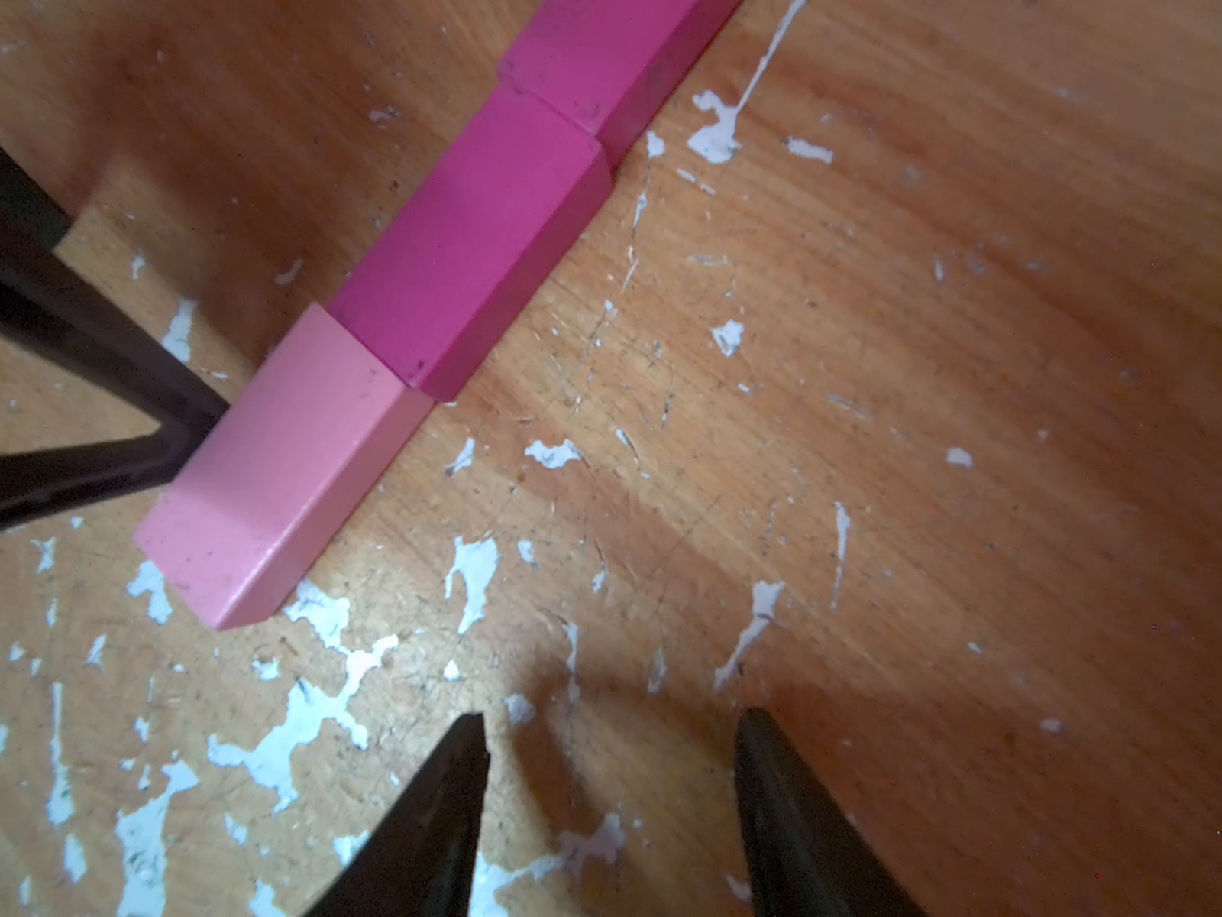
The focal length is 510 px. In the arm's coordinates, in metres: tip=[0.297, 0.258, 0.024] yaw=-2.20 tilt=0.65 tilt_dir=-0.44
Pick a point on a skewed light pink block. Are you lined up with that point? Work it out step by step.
Skewed light pink block: pixel (244, 520)
Where the gripper would land if lowered vertically: (625, 725)
Offset right in the picture ≈ -0.078 m
Offset up in the picture ≈ 0.038 m
Picture right, in the arm's axes = (cos(yaw), sin(yaw)) = (cos(-2.20), sin(-2.20)) = (-0.589, -0.808)
Picture up, in the arm's axes = (-sin(yaw), cos(yaw)) = (0.808, -0.589)
Move = offset right × picture right + offset up × picture up = -0.078 × (-0.589, -0.808) + 0.038 × (0.808, -0.589) = (0.077, 0.041) m
New position = tip + move = (0.297, 0.258) + (0.077, 0.041) = (0.374, 0.299) m
Length of the move = √(0.077² + 0.041²) = 0.087 m
Lined up (within 0.02 m)? 0.087 ≥ 0.02, so no
